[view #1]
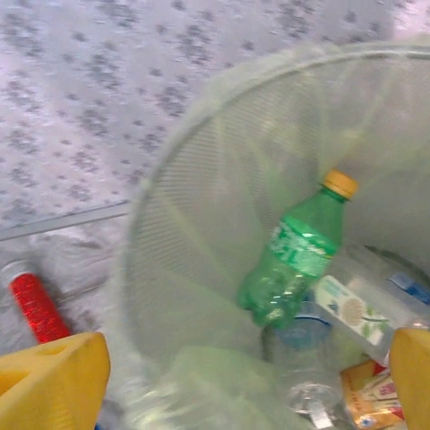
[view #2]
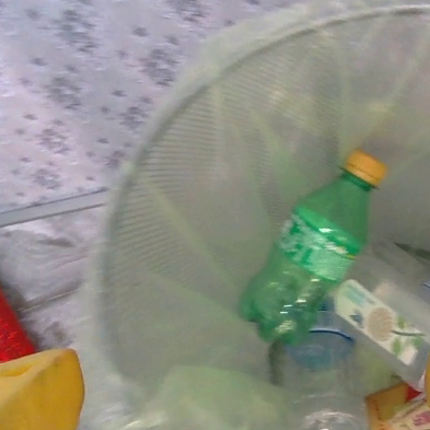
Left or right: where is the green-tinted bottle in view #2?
right
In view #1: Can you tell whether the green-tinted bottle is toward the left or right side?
right
